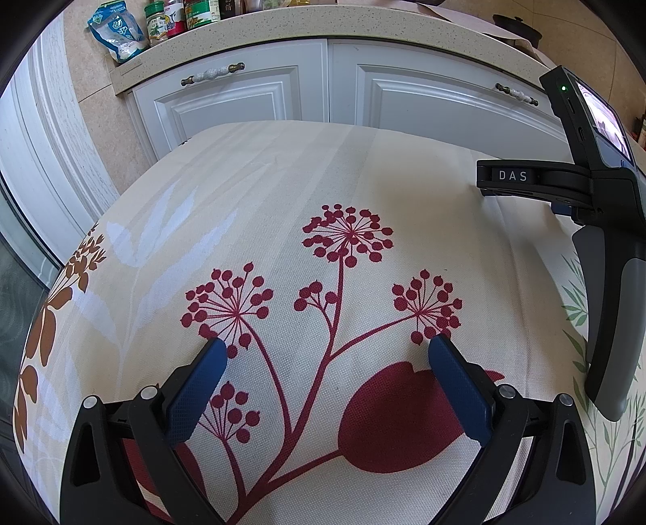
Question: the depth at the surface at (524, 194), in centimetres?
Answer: About 11.9 centimetres from the camera.

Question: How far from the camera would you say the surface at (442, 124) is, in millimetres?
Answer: The depth is 401 millimetres.

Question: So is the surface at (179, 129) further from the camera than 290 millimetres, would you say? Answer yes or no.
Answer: Yes.

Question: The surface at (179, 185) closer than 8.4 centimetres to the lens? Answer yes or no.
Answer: No.

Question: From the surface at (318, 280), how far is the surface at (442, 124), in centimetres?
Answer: Straight line: 47.0 centimetres.

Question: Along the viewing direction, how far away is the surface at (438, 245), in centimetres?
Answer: About 14.8 centimetres from the camera.

